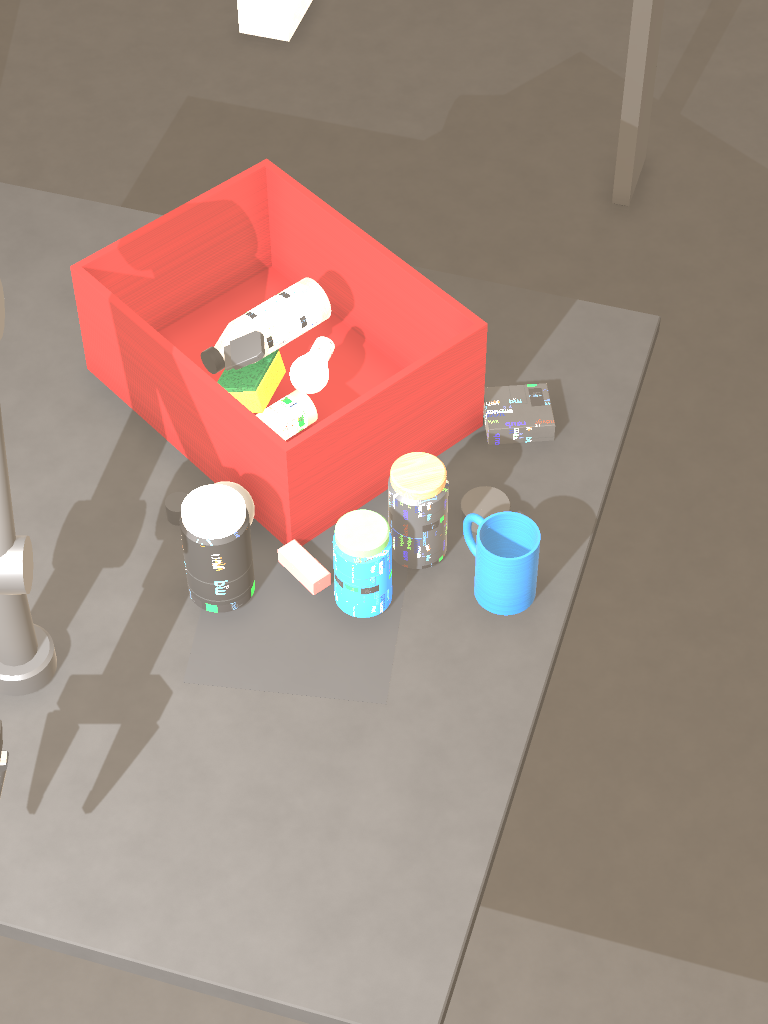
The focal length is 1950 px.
1. At what distance from the camera does the jar seen at x=418, y=510 appear? Report lengths in cm.
214
2. How much distance separates the camera from the mug seen at x=504, y=560? Report lengths in cm.
211
3. Find the depth of the box seen at x=518, y=414. Report lengths in cm.
234
4. How much distance separates the camera from the bottle seen at x=275, y=321? Report lengths in cm.
232
5. In this photo, does the surface at x=483, y=586 lie less than 400 cm from the point the shot was taken from?
yes
